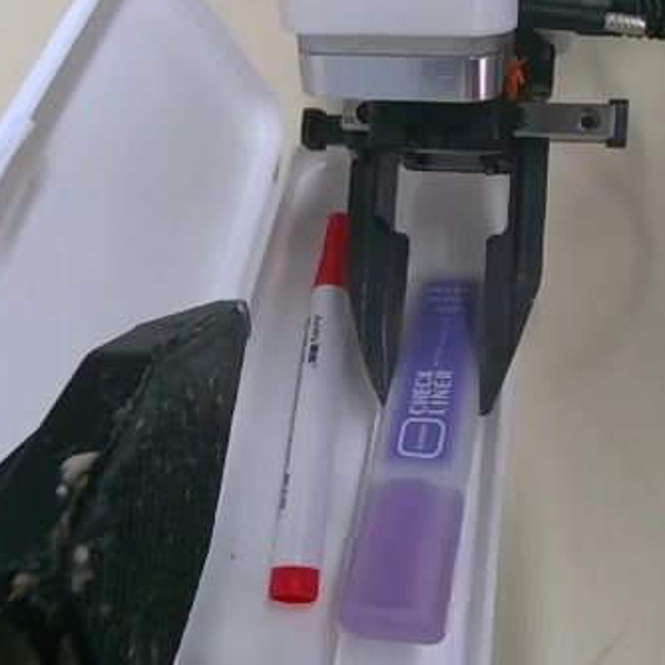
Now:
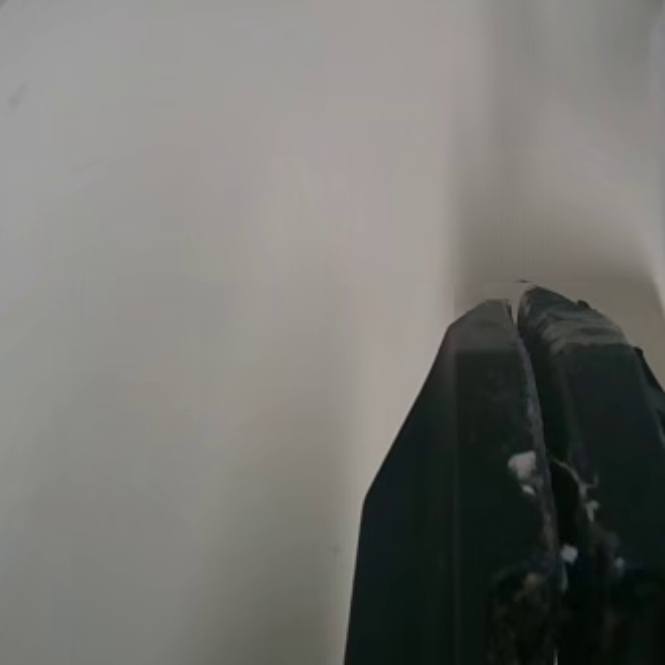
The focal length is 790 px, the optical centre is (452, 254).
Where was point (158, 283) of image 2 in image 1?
out of view
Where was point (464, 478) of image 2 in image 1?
on the gripper
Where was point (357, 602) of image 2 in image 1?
on the gripper
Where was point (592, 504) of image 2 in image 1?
on the gripper
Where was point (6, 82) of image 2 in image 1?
out of view
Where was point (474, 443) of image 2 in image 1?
on the gripper
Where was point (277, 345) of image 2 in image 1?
out of view
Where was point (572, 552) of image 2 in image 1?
on the gripper
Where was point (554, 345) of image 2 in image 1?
on the gripper
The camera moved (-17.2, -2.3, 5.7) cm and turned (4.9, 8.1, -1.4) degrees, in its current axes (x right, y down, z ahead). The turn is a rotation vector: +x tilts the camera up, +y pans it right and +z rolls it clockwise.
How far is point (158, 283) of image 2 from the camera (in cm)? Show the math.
Same point in image 1: out of view, so can't triangulate
Depth by eye ≈ 21.3 cm
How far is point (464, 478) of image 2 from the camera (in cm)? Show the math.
Same point in image 1: it moves with the camera, so can't triangulate
Depth by eye ≈ 6.2 cm
